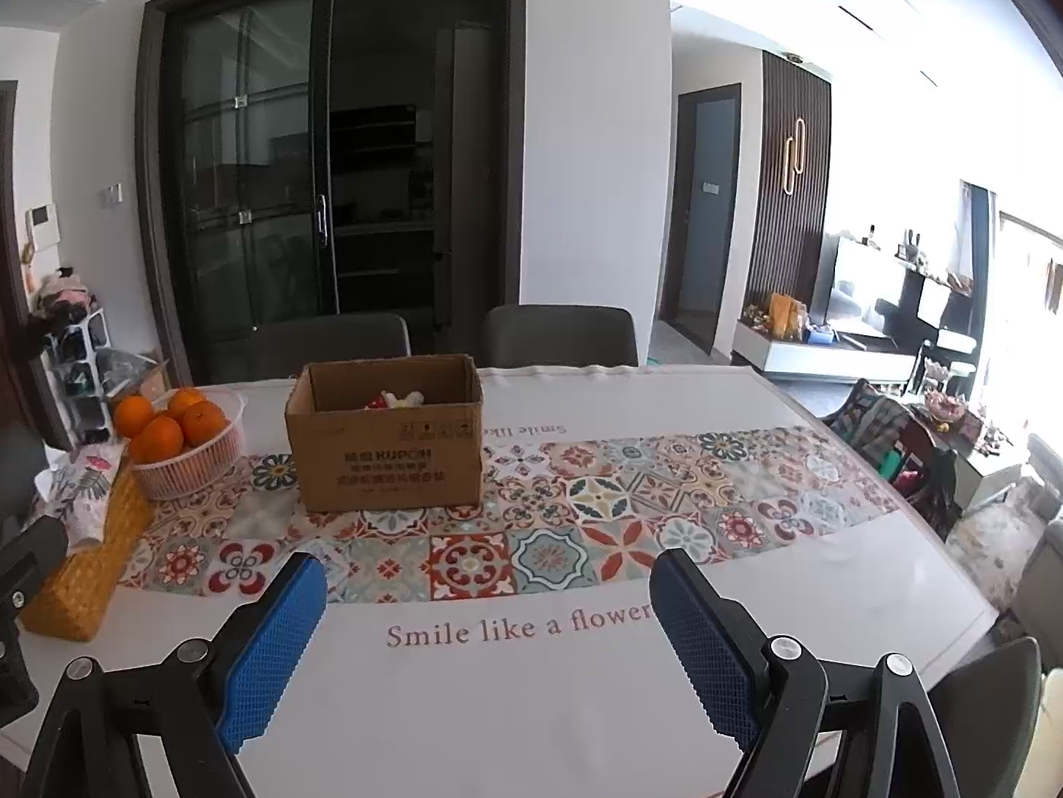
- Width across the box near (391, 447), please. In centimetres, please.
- 23.0 cm, roughly.
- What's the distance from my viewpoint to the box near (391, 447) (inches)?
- 20.6 in, roughly.
